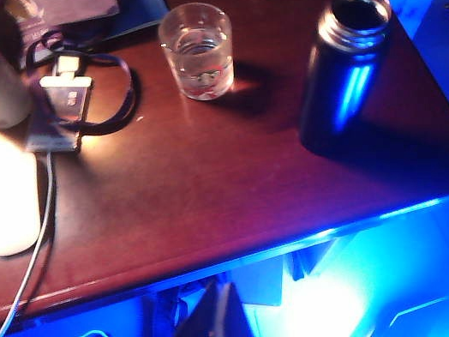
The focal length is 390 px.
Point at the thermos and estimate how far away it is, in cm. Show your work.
Location: (348, 71)
Opposite edges: (308, 63), (373, 79)
Size in pixels = √((373 − 308)² + (79 − 63)²) = 67 px
Real size ≈ 5.8 cm
Distance from the camera = focal length × real size ÷ size in pixels = 390 × 5.8 ÷ 67 = 33.8 cm
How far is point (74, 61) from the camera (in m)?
0.513
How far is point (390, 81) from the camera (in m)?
0.507
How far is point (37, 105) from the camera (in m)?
0.481
